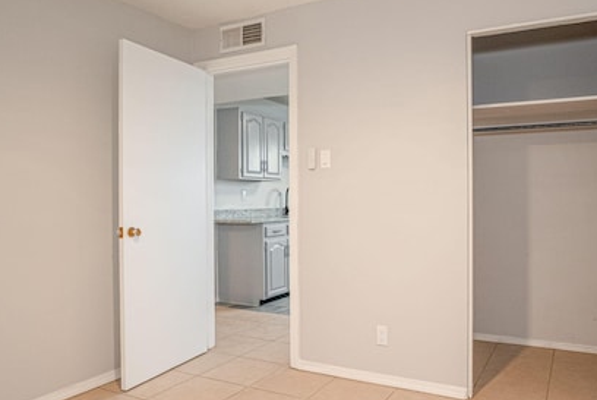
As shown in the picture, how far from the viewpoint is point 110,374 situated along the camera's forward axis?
3100mm

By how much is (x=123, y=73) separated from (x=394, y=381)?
8.27 ft

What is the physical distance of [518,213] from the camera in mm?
3301

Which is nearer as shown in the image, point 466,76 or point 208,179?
point 466,76

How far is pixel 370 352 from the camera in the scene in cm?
281

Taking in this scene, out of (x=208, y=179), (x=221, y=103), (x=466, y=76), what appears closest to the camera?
(x=466, y=76)

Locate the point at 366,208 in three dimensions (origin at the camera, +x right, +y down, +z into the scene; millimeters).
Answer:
(448, 56, 2813)

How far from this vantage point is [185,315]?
3313mm

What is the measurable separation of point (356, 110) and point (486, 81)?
1.29 metres

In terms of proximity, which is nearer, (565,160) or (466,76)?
(466,76)

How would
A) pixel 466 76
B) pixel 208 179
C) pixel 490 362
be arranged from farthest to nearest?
pixel 208 179 > pixel 490 362 > pixel 466 76

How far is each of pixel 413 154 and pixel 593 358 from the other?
80.7 inches

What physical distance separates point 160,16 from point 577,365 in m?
3.89

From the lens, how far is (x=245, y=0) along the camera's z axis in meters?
3.04

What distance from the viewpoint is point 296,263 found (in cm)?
307

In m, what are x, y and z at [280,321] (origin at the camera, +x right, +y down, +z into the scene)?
(-0.15, 1.17, 4.32)

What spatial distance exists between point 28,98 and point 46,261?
0.92m

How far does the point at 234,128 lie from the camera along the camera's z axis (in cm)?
548

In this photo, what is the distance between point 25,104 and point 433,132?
7.59 ft

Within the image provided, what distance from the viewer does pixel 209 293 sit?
357 cm

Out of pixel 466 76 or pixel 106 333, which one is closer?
pixel 466 76

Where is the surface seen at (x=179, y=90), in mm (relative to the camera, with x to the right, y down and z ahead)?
(-812, -769, 3245)

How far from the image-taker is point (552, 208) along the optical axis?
3166 millimetres
